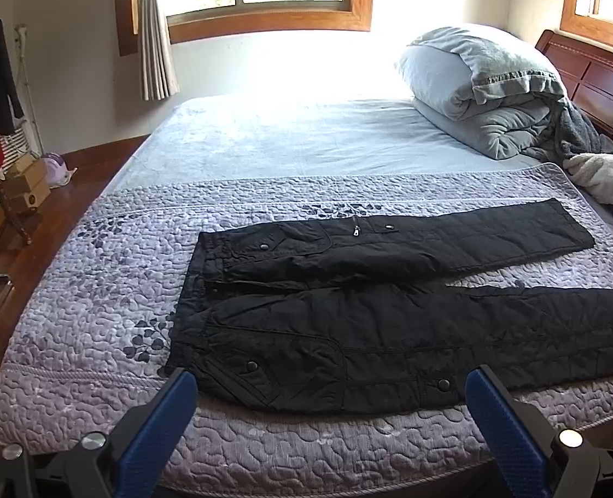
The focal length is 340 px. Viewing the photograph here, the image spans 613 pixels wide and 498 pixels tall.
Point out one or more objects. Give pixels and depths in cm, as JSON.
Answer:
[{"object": "black pants", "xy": [402, 333], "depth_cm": 49.7}, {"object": "waistband", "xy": [189, 305], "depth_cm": 54.0}, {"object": "rolled duvet", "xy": [484, 87], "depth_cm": 97.4}, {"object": "quilted cover", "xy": [74, 316], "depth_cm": 51.4}]

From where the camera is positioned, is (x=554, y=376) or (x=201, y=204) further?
(x=201, y=204)

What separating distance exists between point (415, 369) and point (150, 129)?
2450 millimetres

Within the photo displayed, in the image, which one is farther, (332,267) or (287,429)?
(332,267)

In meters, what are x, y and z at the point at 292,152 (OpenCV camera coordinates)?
(-0.049, -0.325, 1.098)

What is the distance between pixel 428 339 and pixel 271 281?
0.283m

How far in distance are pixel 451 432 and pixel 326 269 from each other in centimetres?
33.7

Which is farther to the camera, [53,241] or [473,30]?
[53,241]

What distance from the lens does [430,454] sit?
1.172 feet

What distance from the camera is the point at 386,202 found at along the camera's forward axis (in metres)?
0.826

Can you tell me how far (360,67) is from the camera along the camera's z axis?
2047mm

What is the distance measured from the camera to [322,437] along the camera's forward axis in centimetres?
38.3

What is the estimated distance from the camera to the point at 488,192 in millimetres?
858

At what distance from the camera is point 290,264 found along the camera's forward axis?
0.591 meters

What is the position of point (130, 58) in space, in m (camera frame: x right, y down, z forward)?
(-1.255, -1.355, 1.842)

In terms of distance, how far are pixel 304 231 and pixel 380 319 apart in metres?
0.269

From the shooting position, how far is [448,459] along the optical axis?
352 mm

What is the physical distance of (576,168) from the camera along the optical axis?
0.884 meters
